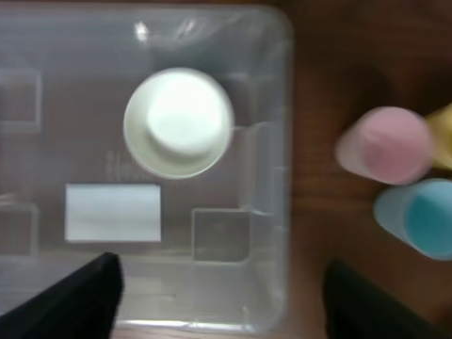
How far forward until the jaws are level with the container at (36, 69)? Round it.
Something like 14 inches.
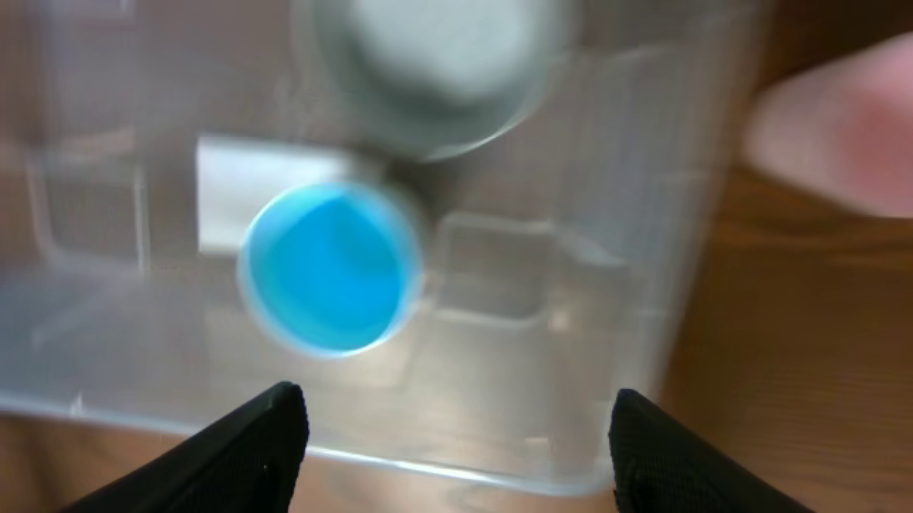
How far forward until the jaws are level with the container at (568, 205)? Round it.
Something like 8 inches.
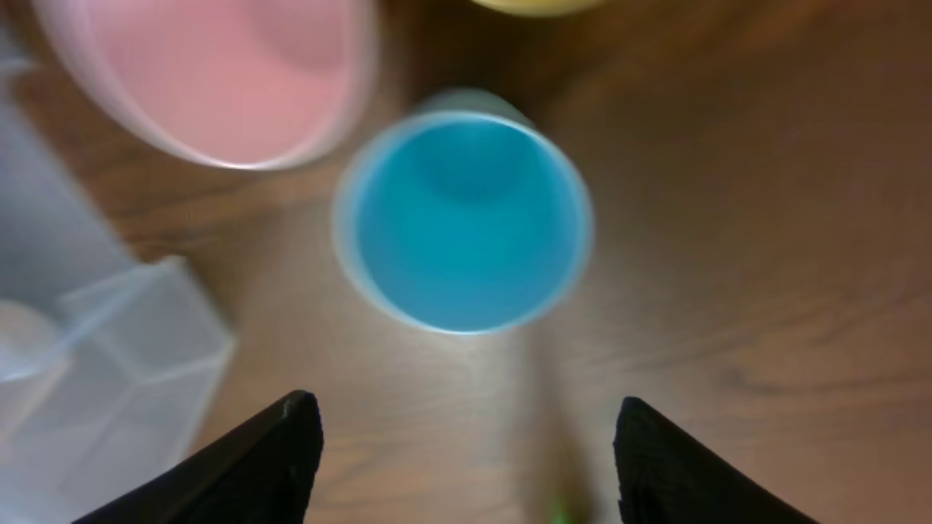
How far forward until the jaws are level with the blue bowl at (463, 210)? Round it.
Something like 5 inches.
